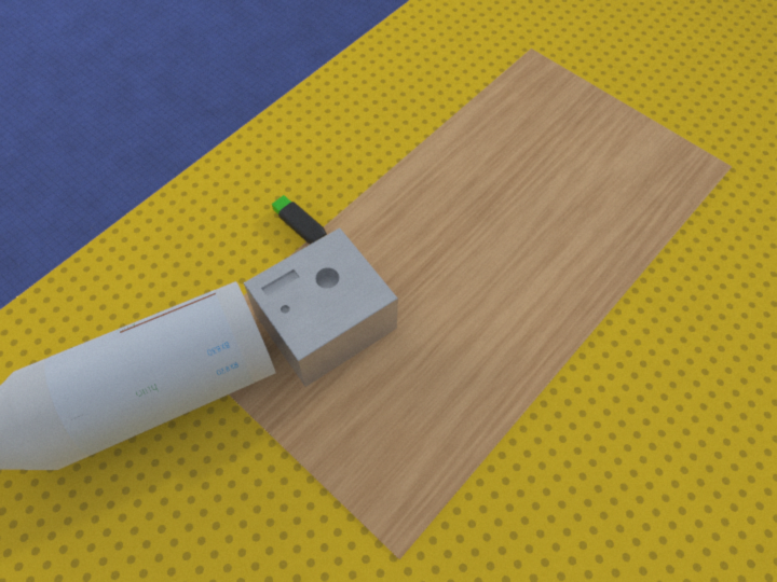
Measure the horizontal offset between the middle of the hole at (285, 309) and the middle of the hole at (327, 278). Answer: 3.6 cm
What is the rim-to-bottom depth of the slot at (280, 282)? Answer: 0.3 cm
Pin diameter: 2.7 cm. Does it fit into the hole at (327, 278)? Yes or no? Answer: no
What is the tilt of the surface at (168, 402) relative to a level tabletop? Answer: 69 deg
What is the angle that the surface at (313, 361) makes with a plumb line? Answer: 0 deg
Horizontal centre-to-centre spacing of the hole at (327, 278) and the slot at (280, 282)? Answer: 3.2 cm
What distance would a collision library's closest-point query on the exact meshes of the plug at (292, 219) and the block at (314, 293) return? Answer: 2.2 cm
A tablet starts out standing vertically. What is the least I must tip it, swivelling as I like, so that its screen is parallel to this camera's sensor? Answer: 61 deg
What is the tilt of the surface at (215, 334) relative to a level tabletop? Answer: 18 deg
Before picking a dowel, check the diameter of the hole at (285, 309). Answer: 0.6 cm
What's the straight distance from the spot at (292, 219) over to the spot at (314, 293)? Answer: 9.5 cm
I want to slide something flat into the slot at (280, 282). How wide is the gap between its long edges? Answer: 0.8 cm
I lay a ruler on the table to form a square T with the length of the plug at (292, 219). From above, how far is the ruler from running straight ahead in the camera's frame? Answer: 45 deg
